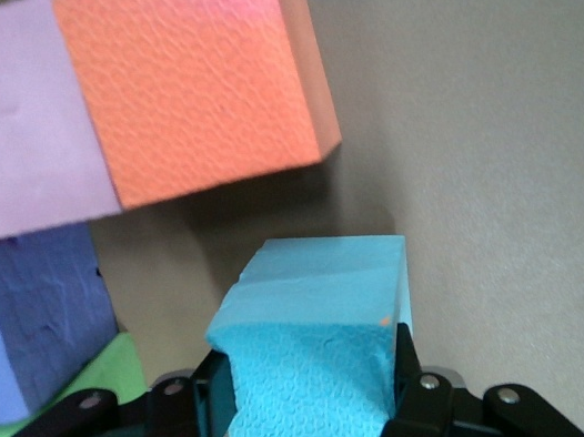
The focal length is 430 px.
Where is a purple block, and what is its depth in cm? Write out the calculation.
Position in the image: (50, 181)
Opposite edges: (6, 3), (55, 225)
Apparent size = √((55 - 6)² + (225 - 3)²) = 227 px
True size ≈ 6.3 cm
Distance = focal length × true size / apparent size = 430 × 6.3 / 227 = 11.9 cm
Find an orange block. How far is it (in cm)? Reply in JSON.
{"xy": [195, 57], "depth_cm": 11.9}
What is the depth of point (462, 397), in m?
0.12
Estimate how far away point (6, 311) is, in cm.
14.2
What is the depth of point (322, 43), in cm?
17.1
